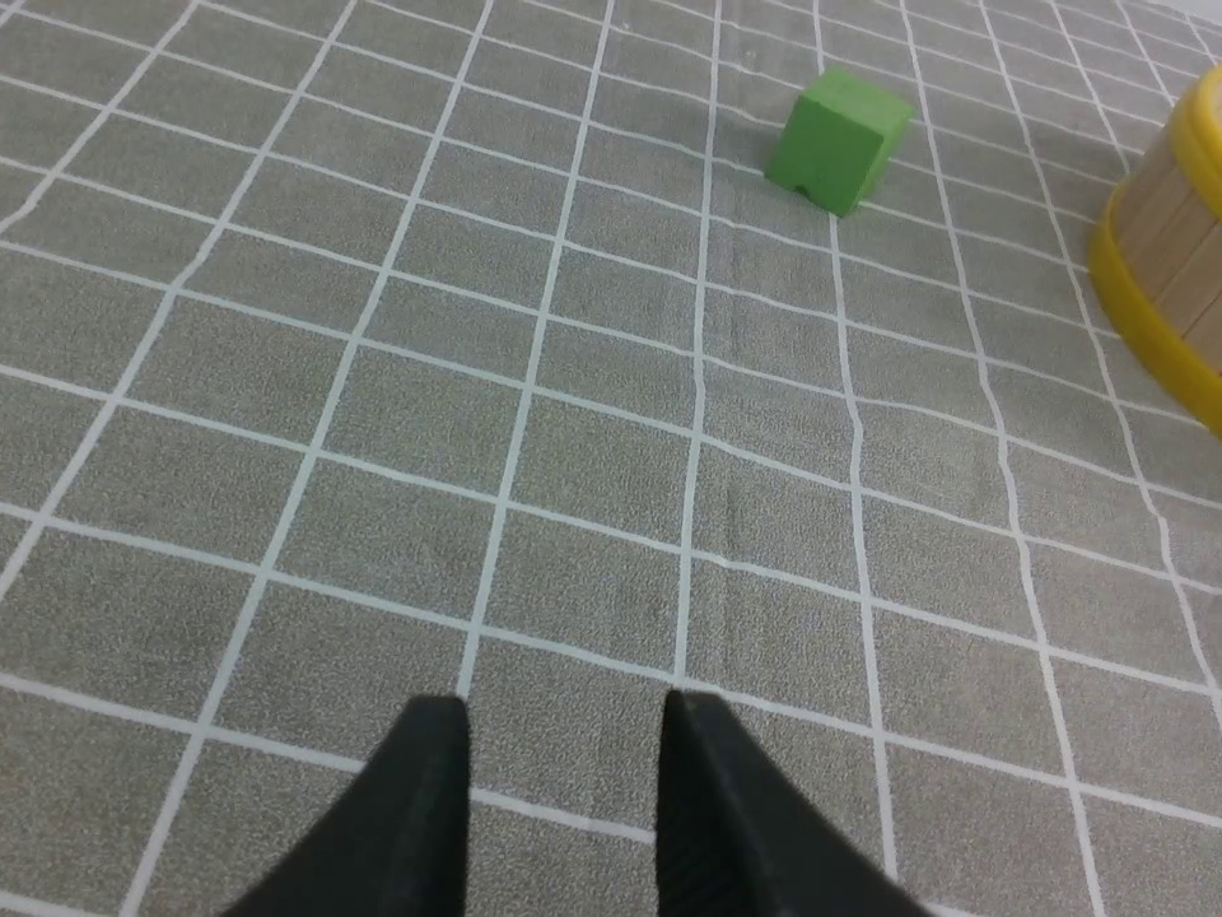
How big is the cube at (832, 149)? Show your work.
Actual span ≈ 4.7 cm
Edges: (807, 198), (868, 82)
Span in the image = √((868 − 807)² + (198 − 82)²) = 131 px
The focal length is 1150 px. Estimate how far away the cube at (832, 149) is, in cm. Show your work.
Distance from the camera = focal length × actual span ÷ span in the image = 1150 × 4.7 ÷ 131 = 41.3 cm
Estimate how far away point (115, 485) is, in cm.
25.3
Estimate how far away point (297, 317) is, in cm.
30.6
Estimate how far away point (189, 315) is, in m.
0.297
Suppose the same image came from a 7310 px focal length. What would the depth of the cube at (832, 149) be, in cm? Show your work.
Distance from the camera = focal length × actual span ÷ span in the image = 7310 × 4.7 ÷ 131 = 262.3 cm
